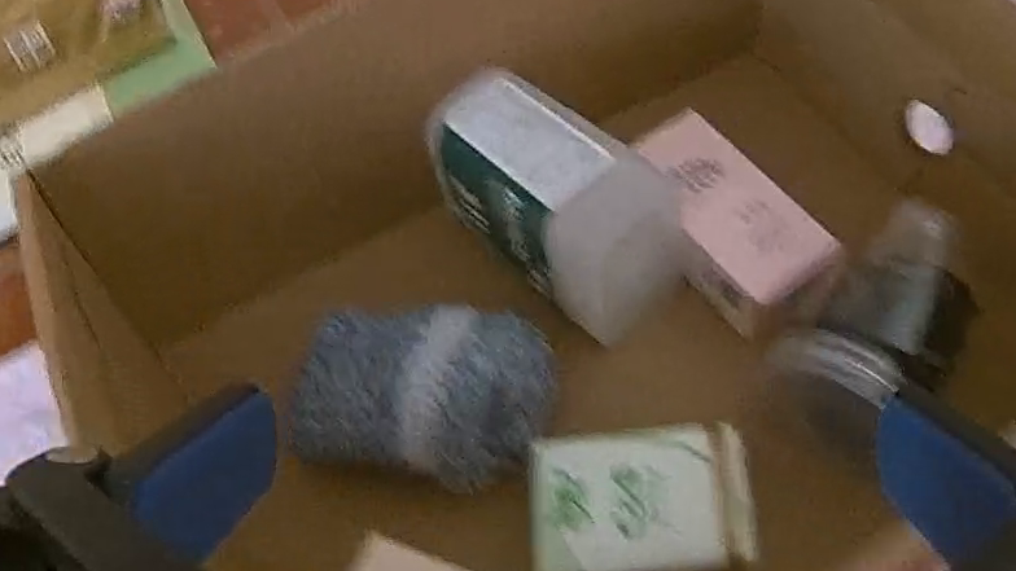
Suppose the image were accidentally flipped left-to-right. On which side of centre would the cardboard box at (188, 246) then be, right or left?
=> right
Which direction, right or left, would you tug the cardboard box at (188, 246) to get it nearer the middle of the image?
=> right
